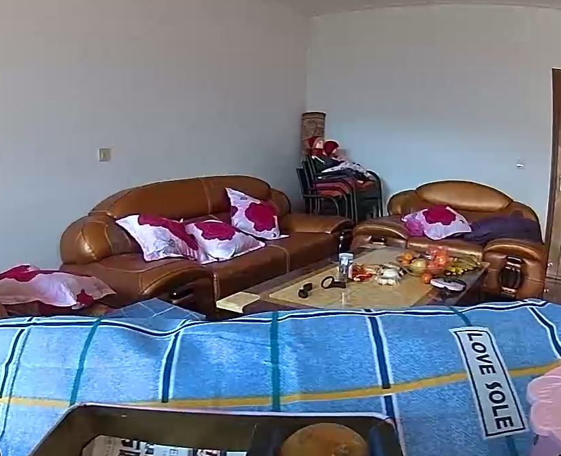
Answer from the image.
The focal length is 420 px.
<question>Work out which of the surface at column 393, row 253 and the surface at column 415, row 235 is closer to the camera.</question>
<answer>The surface at column 393, row 253</answer>
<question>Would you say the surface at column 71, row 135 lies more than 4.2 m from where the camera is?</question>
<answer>No</answer>
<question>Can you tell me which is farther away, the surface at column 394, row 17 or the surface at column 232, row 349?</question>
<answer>The surface at column 394, row 17</answer>
